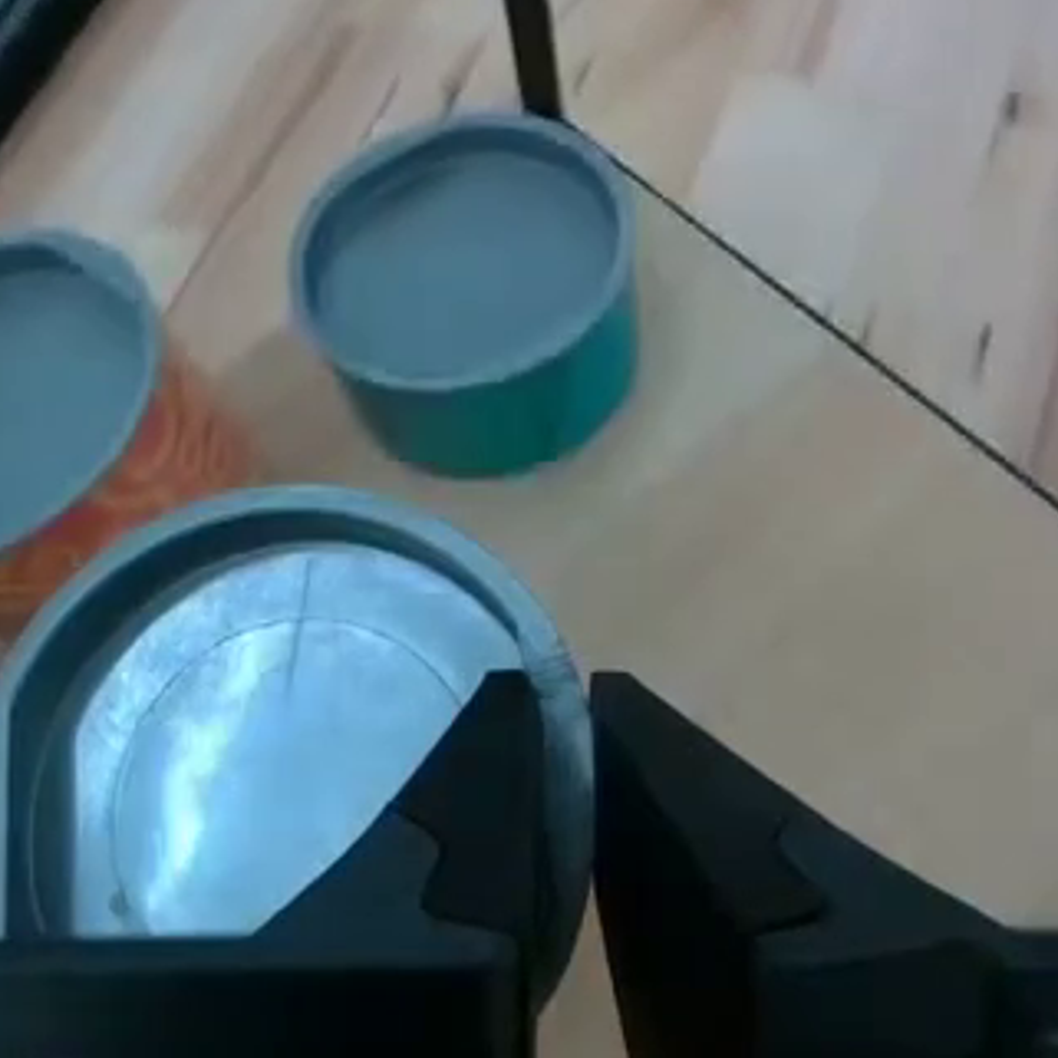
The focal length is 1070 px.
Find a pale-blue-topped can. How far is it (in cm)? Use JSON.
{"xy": [463, 248], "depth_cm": 20.9}
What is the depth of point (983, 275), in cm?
26.1
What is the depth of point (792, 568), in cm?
20.8
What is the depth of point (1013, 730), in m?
0.190
